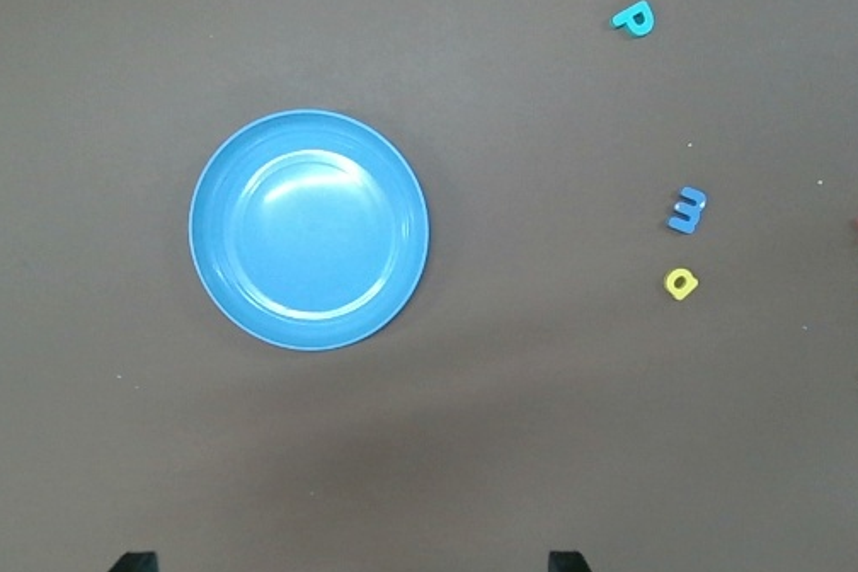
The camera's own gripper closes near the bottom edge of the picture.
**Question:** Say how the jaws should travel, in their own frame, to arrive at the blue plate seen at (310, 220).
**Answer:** left: 6.4 cm, up: 10.9 cm, forward: 40.8 cm

